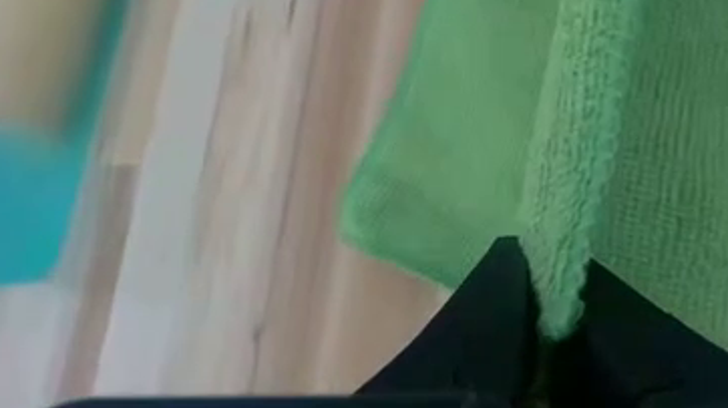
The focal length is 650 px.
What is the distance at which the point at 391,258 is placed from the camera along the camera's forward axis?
0.23 metres

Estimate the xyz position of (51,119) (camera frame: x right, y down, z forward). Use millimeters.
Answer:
(-152, -43, 345)

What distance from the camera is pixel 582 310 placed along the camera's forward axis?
7.6cm

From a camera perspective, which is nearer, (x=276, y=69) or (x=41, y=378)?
(x=276, y=69)

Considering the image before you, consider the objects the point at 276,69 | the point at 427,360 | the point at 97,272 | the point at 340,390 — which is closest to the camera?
the point at 427,360

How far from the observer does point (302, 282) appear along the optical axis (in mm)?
252

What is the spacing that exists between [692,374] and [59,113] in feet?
1.13

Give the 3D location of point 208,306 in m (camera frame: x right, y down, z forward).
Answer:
(-0.062, 0.041, 0.283)

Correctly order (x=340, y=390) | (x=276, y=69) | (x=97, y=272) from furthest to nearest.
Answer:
1. (x=97, y=272)
2. (x=276, y=69)
3. (x=340, y=390)

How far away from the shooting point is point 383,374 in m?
0.06

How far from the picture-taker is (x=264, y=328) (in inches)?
10.30

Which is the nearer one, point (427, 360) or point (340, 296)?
point (427, 360)

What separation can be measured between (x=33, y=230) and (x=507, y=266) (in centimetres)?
31.5

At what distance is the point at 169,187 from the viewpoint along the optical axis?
12.31 inches

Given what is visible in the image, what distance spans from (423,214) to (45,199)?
221mm

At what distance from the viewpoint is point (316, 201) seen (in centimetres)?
25.4

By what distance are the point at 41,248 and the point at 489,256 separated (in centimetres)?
31.3

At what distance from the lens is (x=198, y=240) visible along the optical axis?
0.967 ft

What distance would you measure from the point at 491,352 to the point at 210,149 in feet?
0.82

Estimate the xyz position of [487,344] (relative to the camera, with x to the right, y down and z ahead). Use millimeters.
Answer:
(13, 15, 68)

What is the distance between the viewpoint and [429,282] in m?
0.22

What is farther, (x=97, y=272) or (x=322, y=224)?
(x=97, y=272)

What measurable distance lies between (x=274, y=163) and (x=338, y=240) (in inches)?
1.89
